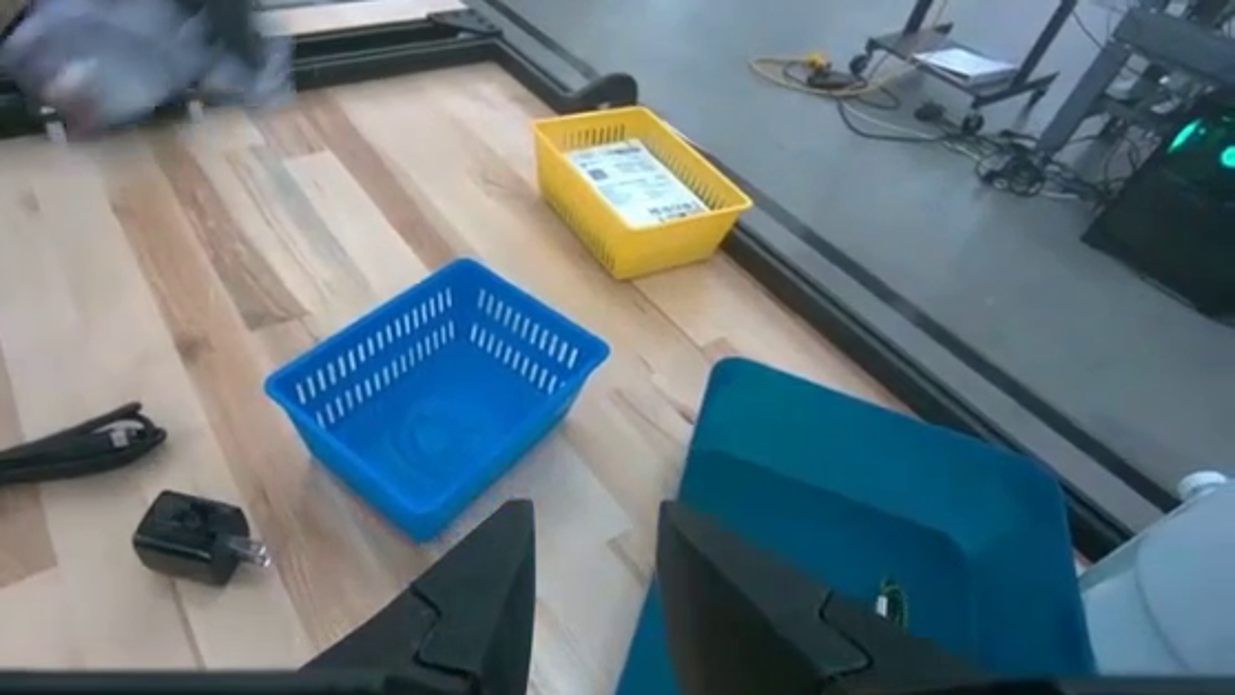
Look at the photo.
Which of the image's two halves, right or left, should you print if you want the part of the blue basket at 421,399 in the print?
left
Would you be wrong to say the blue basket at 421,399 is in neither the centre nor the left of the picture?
yes
